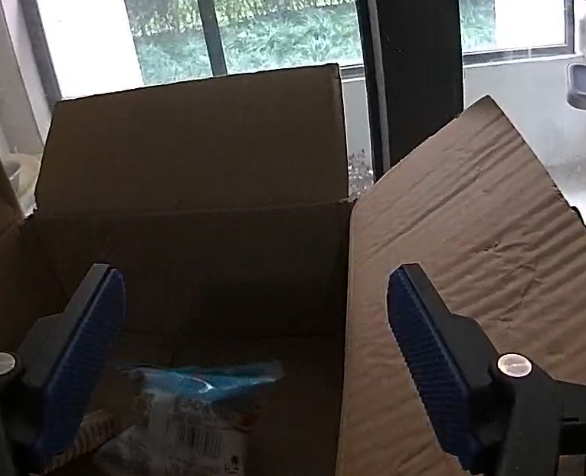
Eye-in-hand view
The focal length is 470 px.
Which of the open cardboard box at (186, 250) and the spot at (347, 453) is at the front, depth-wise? Closer: the spot at (347, 453)
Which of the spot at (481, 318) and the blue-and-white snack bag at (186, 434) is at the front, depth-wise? Closer: the spot at (481, 318)
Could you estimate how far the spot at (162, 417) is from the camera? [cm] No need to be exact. 26 centimetres.
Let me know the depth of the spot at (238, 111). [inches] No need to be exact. 14 inches or so.
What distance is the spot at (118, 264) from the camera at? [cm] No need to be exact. 37 centimetres or so.
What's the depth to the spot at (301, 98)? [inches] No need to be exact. Roughly 13 inches from the viewpoint.
